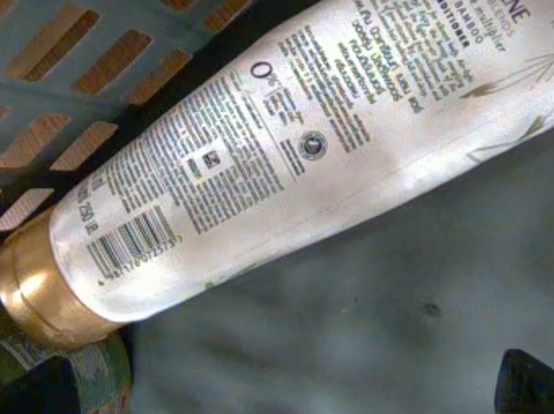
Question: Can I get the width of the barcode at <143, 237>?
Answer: 1.2 centimeters

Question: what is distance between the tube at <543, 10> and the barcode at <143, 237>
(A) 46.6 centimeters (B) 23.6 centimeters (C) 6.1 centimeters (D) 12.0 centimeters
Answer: D

